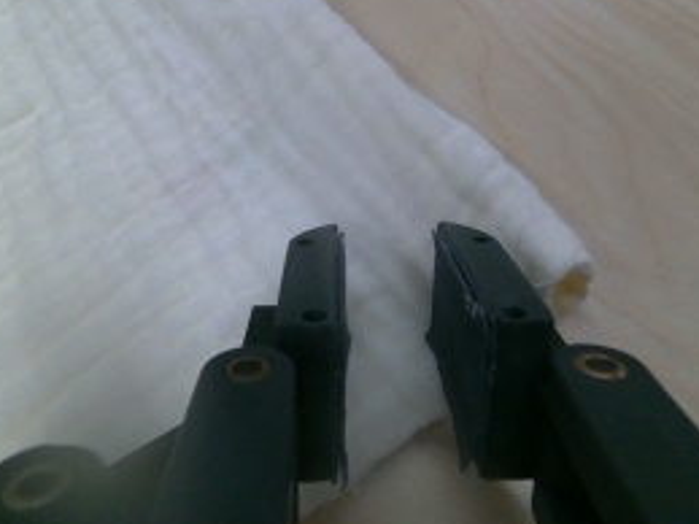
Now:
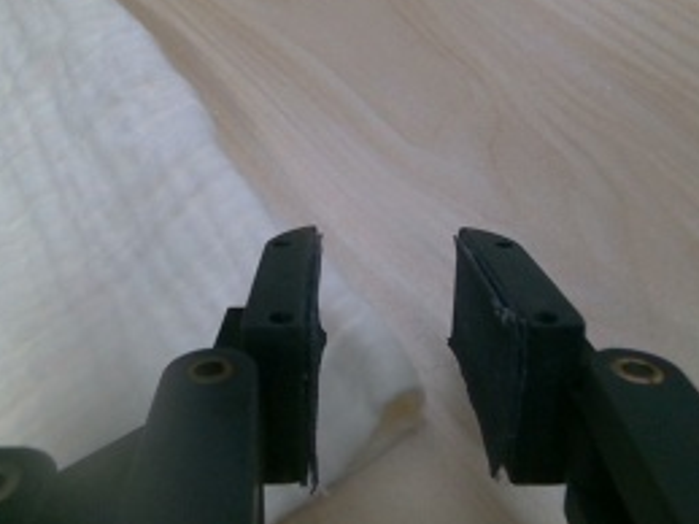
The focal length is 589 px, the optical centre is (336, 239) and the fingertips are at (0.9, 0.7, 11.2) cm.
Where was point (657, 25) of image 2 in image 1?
out of view
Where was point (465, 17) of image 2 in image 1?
out of view
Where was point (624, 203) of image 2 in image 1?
[627, 138]
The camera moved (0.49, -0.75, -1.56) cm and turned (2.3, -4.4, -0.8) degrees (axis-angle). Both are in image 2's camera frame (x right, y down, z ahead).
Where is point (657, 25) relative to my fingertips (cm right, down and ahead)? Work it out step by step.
Same point in image 1: out of view, so can't triangulate
Estimated depth ≈ 16.0 cm
Right of the camera = (x - centre x) · depth / focal length = (657 - 336) · 16.0 / 589 = 8.7 cm
Down from the camera = (y - centre y) · depth / focal length = (25 - 239) · 16.0 / 589 = -5.8 cm
Offset = (right, down, depth) - fingertips = (8.7, -5.8, 16.0) - (0.9, 0.7, 11.2) = (7.8, -6.5, 4.8) cm
Would the fingertips close on that exact spot? no
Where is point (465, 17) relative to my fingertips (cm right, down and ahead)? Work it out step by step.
Same point in image 1: out of view, so can't triangulate
Estimated depth ≈ 17.2 cm
Right of the camera = (x - centre x) · depth / focal length = (465 - 336) · 17.2 / 589 = 3.8 cm
Down from the camera = (y - centre y) · depth / focal length = (17 - 239) · 17.2 / 589 = -6.5 cm
Offset = (right, down, depth) - fingertips = (3.8, -6.5, 17.2) - (0.9, 0.7, 11.2) = (2.9, -7.2, 6.0) cm
Would the fingertips close on that exact spot? no
